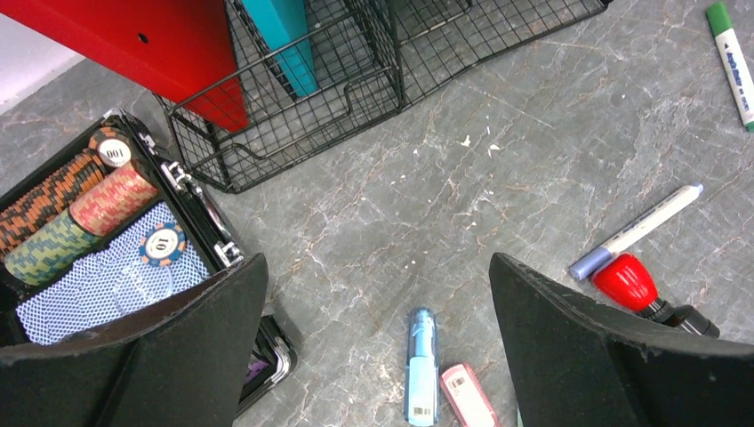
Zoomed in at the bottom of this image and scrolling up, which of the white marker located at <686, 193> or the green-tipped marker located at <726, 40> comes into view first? the white marker
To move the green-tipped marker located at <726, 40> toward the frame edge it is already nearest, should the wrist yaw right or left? left
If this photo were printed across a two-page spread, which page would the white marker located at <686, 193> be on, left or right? right
